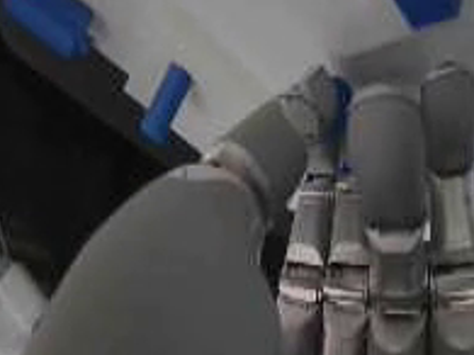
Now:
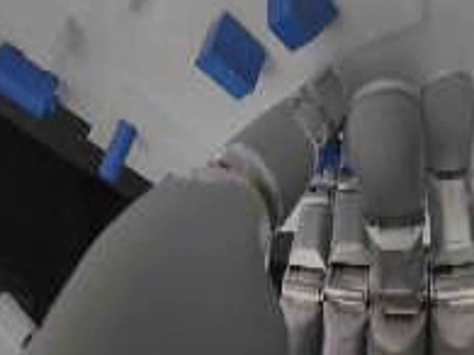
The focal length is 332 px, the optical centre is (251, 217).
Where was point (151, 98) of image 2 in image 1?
[219, 39]
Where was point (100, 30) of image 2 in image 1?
out of view
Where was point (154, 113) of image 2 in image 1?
[219, 57]
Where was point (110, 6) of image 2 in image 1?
out of view
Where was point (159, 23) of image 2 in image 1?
out of view
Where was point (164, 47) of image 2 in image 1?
out of view
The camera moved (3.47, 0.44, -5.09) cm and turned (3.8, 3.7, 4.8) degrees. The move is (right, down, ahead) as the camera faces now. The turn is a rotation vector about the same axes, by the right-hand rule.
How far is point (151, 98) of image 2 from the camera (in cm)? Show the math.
Same point in image 1: (219, 39)
Lens distortion: too large to triangulate
Depth ~ 21.1 cm
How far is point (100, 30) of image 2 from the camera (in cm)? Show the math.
Same point in image 1: out of view, so can't triangulate
Depth ~ 16.4 cm
